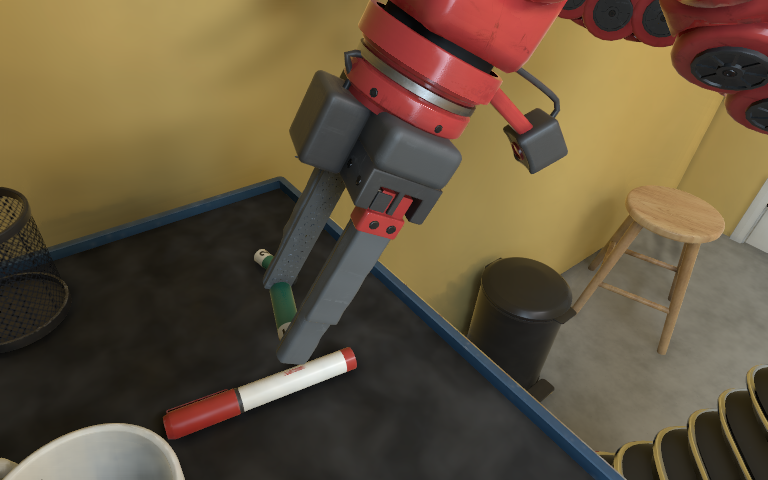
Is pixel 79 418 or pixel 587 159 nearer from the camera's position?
pixel 79 418

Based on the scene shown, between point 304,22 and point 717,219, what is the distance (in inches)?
57.03

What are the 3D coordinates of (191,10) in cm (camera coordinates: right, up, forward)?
(-23.5, 28.1, 59.7)

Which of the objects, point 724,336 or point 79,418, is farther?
point 724,336

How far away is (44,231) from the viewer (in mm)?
625

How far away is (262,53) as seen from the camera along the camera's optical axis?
2.242 feet

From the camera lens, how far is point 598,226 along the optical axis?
6.390 ft

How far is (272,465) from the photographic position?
0.315 metres

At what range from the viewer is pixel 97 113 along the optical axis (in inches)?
23.30

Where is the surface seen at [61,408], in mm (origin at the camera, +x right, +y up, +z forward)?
(-222, -116, 336)

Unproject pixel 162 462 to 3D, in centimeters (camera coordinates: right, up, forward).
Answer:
(-10.6, -10.6, 23.3)

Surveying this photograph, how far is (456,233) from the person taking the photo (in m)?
1.278

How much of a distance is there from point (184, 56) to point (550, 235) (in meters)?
1.366

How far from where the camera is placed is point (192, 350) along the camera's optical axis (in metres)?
0.382

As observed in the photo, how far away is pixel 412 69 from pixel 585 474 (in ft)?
0.939

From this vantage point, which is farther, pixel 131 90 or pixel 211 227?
pixel 131 90

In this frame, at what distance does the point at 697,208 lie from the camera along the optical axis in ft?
5.177

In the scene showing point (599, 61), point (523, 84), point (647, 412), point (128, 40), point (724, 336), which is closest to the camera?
point (128, 40)

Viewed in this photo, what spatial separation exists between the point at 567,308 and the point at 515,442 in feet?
3.418

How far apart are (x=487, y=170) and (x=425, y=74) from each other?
104.9 centimetres

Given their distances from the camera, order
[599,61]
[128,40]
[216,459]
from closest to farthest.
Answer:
1. [216,459]
2. [128,40]
3. [599,61]

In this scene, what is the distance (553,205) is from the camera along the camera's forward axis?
5.150 ft
